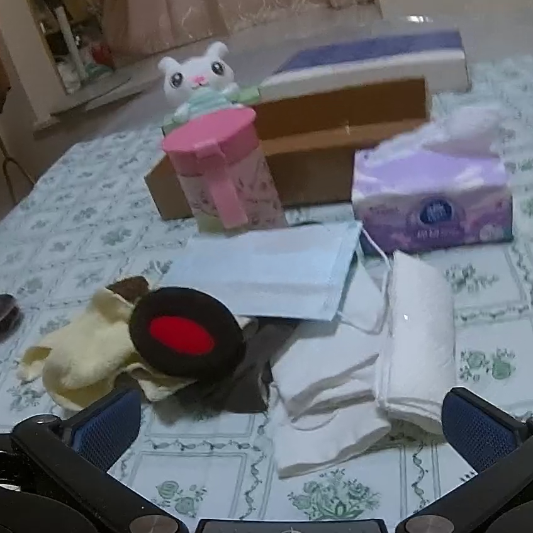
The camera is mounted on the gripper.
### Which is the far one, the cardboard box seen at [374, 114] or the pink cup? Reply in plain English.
Between the cardboard box seen at [374, 114] and the pink cup, the one lying at greater depth is the cardboard box.

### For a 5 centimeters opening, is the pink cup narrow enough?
no

